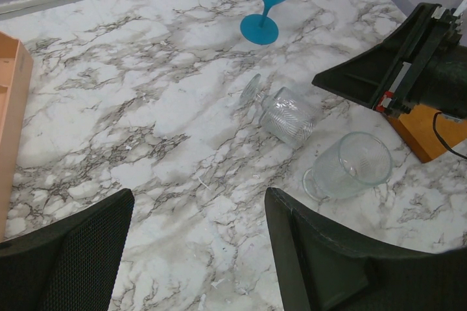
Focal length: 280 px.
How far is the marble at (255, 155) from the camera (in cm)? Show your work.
Physical size: about 68.9 cm
Edges: (19, 155), (452, 155)
Apparent size = 452 - 19 = 433 px
Depth = focal length * physical size / apparent size = 280 * 68.9 / 433 = 44.6 cm
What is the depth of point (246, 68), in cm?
49.2
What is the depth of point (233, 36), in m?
0.516
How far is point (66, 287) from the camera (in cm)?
8.0
